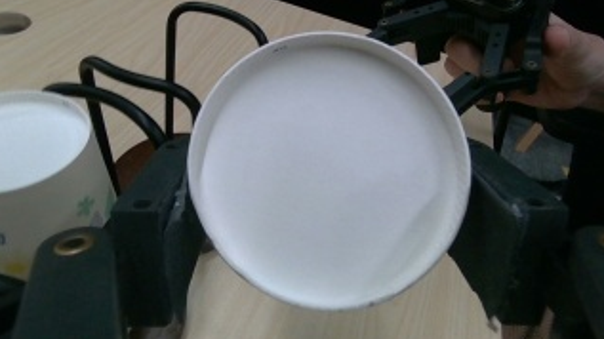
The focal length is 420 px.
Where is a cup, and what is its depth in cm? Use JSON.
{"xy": [330, 166], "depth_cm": 8.1}
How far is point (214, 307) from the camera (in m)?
0.246
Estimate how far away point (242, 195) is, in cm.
8.1
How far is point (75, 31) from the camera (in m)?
0.438
